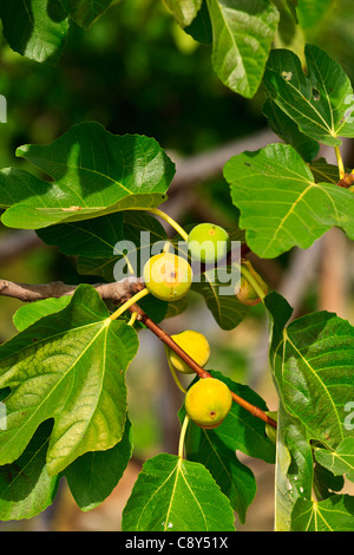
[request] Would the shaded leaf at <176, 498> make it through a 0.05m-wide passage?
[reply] Nope.
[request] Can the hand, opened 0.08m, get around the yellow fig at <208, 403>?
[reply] Yep.
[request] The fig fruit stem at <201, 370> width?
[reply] 0.007m.
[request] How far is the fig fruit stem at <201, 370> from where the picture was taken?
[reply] 0.895m.
